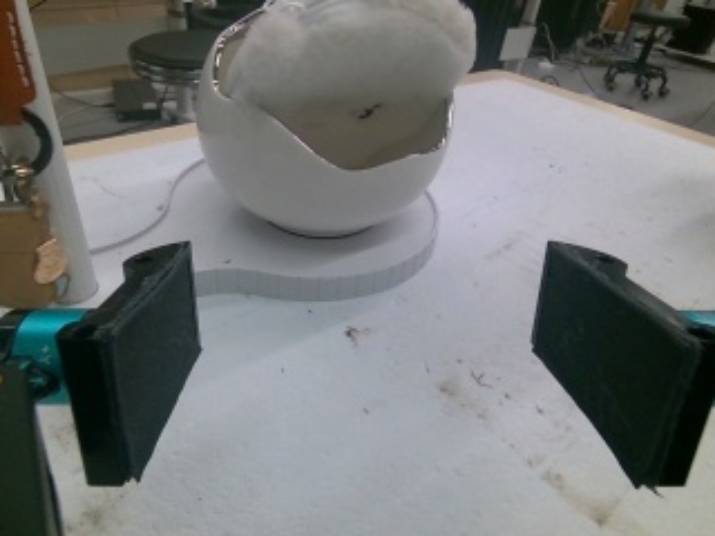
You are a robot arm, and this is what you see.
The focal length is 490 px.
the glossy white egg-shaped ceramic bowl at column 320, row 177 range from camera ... 22.2 centimeters.
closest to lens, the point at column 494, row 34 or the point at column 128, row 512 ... The point at column 128, row 512.
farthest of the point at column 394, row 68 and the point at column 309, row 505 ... The point at column 394, row 68.
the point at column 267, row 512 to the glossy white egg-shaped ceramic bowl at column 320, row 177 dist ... 13.9 centimeters.
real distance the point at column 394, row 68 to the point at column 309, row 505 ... 18.3 centimeters.
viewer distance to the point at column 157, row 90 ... 223.8 centimeters.
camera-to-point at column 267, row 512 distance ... 16.1 centimeters.
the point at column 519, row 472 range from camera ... 18.8 centimeters.
